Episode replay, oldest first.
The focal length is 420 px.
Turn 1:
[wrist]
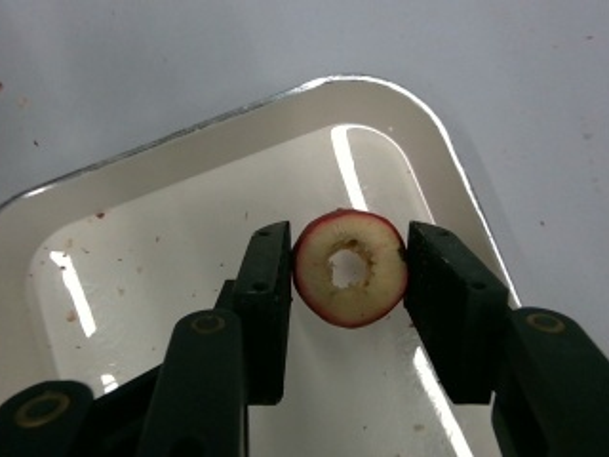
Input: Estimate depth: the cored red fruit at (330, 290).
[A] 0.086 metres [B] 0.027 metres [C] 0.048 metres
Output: [A] 0.086 metres
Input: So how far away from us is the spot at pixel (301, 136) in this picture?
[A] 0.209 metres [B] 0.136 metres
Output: [B] 0.136 metres
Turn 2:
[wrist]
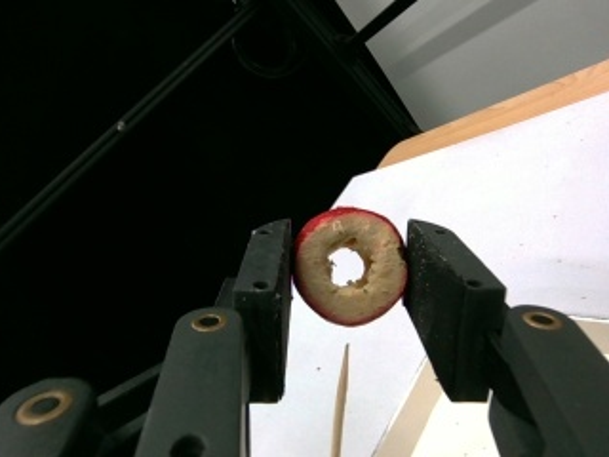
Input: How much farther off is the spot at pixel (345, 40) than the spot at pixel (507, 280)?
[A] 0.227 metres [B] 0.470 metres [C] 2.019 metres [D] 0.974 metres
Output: [D] 0.974 metres
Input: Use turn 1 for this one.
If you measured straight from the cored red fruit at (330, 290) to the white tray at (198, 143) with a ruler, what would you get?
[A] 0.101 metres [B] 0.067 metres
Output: [B] 0.067 metres
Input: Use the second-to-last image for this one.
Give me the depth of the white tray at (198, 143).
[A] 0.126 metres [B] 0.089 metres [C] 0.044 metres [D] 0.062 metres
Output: [A] 0.126 metres
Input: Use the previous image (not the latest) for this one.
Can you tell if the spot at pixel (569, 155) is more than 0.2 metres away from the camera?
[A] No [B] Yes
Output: [A] No
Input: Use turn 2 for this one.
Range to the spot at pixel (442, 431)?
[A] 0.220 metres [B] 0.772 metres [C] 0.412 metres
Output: [A] 0.220 metres
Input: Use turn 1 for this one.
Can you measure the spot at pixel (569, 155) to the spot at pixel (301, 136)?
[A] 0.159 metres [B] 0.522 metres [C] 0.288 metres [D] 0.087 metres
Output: [D] 0.087 metres
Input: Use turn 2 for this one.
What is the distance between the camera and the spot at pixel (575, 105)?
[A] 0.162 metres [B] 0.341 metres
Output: [B] 0.341 metres
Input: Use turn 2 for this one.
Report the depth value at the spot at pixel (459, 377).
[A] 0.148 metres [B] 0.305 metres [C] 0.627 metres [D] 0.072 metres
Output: [D] 0.072 metres
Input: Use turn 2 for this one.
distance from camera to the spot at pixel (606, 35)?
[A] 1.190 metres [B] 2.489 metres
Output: [A] 1.190 metres
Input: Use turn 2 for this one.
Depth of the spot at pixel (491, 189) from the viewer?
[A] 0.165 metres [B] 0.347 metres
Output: [B] 0.347 metres
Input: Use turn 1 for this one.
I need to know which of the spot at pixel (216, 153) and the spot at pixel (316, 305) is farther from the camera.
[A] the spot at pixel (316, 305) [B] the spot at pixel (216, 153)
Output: [B] the spot at pixel (216, 153)
